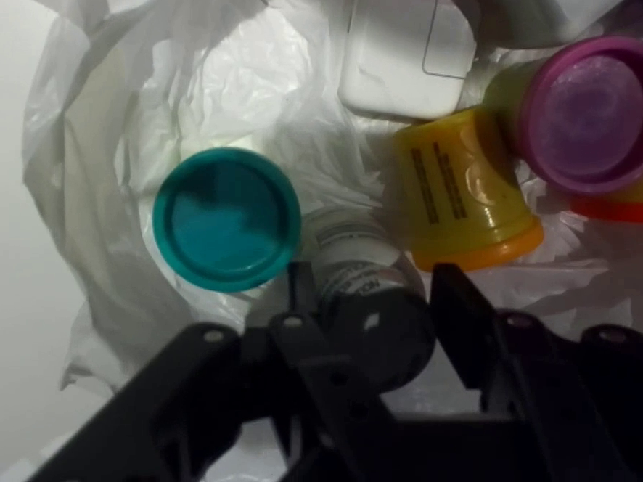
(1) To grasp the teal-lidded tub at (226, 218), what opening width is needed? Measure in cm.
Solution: 5.1 cm.
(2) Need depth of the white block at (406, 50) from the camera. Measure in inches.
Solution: 7.5 in.
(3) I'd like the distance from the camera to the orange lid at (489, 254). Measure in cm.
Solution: 19.0 cm.
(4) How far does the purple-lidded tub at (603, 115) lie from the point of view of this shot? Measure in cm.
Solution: 17.7 cm.
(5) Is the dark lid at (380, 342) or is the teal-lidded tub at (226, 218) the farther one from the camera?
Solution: The teal-lidded tub.
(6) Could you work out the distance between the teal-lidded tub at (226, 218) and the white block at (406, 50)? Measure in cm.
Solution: 8.7 cm.
